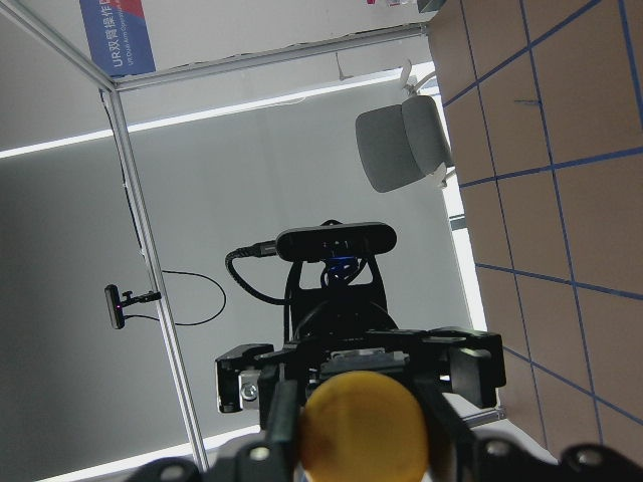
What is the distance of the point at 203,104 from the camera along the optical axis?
7.826 feet

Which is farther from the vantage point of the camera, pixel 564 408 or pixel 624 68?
pixel 564 408

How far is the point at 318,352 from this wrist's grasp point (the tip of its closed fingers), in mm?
98

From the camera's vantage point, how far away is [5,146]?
230.3 centimetres

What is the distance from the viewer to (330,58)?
2411 mm

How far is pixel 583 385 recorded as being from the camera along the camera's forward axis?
98.6cm

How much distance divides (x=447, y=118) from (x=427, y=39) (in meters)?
0.283

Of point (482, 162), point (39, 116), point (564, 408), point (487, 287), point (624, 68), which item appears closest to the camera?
point (624, 68)

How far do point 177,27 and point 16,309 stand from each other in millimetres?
1645

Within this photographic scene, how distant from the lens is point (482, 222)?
4.219 ft

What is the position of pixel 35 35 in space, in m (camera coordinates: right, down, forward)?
(-0.582, -0.416, 0.938)

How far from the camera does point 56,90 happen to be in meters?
2.305

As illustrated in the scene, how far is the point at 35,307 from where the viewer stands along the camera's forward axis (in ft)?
7.774

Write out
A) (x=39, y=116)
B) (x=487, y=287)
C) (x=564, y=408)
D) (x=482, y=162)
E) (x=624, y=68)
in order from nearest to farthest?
(x=624, y=68) < (x=564, y=408) < (x=482, y=162) < (x=487, y=287) < (x=39, y=116)

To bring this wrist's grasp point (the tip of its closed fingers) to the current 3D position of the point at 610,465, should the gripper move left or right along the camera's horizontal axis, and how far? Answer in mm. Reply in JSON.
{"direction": "right", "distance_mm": 50}

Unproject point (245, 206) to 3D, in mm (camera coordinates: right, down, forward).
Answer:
(-409, -182, 2452)

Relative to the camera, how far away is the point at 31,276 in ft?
7.738

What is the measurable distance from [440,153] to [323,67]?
787 mm

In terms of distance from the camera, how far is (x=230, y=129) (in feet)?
7.935

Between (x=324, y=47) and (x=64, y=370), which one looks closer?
(x=324, y=47)

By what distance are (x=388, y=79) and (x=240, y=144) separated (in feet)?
2.771

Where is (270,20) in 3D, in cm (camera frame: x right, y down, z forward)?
(-26.9, -112.2, 237.5)

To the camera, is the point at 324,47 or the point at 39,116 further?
the point at 39,116

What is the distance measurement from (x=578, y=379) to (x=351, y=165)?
66.43 inches

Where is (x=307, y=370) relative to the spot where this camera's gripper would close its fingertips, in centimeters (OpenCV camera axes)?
(-2.0, 1.2, 9.2)

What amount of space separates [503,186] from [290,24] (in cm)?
169.8

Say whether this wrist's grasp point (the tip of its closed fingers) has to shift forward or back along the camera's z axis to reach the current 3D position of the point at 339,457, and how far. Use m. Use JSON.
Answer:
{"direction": "back", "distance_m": 0.037}
